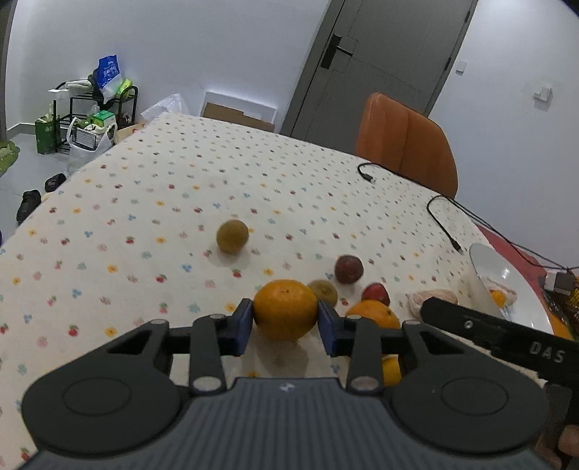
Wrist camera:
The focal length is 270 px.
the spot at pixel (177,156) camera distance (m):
0.30
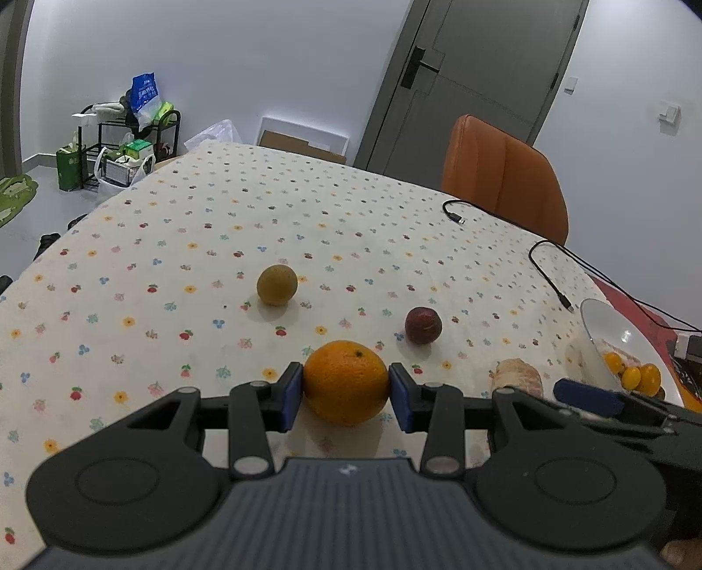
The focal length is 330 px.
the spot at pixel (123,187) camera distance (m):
1.20
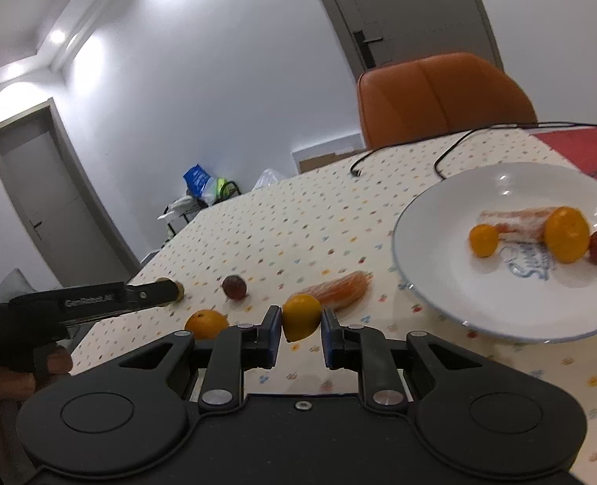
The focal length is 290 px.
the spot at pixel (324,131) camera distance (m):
1.67
